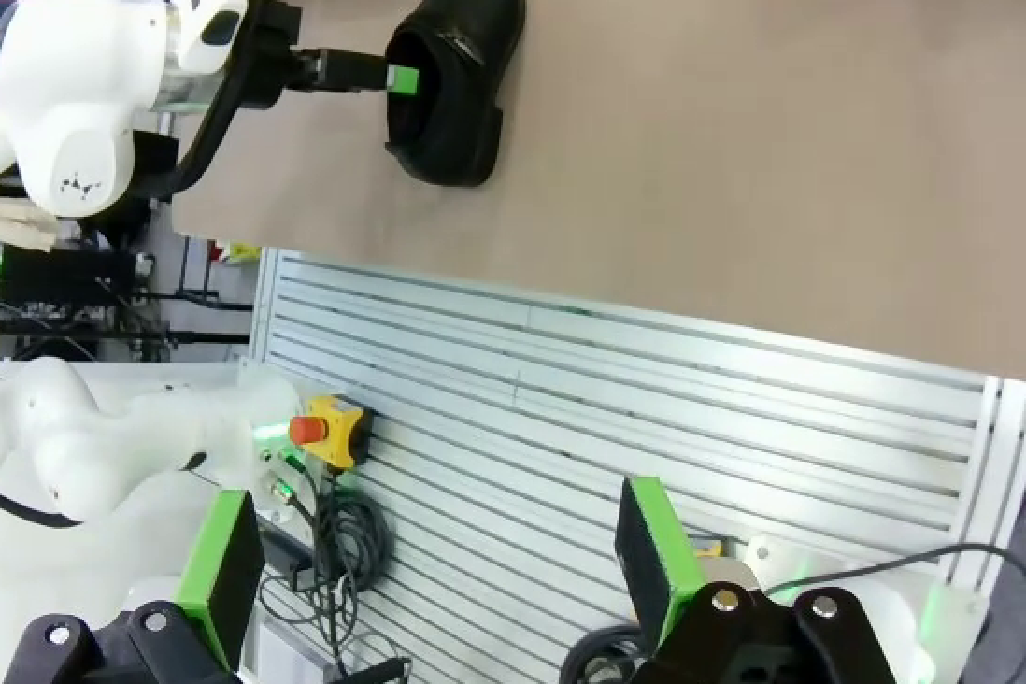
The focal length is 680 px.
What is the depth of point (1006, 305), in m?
0.324
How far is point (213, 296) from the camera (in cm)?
253.3
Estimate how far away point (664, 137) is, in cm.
49.8
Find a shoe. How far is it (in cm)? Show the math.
Location: (462, 34)
Endpoints: (393, 37), (509, 60)
Size in the image = sqrt((509 - 393)^2 + (60 - 37)^2) = 118 px
Physical size ≈ 10.4 cm
Depth = focal length * physical size / size in the image = 680 * 10.4 / 118 = 59.9 cm
